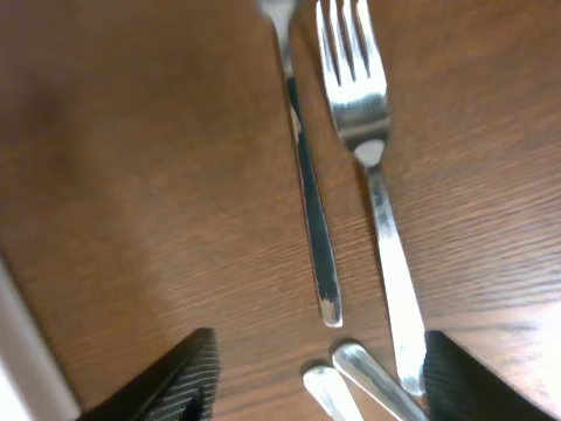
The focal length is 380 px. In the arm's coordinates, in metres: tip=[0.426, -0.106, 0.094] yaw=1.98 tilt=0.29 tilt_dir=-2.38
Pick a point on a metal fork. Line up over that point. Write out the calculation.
Metal fork: pixel (353, 76)
Where the gripper would land: (335, 247)
Offset right in the image ≈ 0.008 m
Offset up in the image ≈ 0.083 m
Image right, in the arm's axes = (cos(yaw), sin(yaw)) = (cos(1.98), sin(1.98)) = (-0.398, 0.917)
Image up, in the arm's axes = (-sin(yaw), cos(yaw)) = (-0.917, -0.398)
Move = offset right · image right + offset up · image up = 0.008 · (-0.398, 0.917) + 0.083 · (-0.917, -0.398) = (-0.079, -0.026) m
Goal = tip + move = (0.426, -0.106) + (-0.079, -0.026) = (0.347, -0.132) m
Distance to move = √((-0.079)² + (-0.026)²) = 0.083 m
Lined up to begin with (within 0.02 m)? 0.083 ≥ 0.02, so no
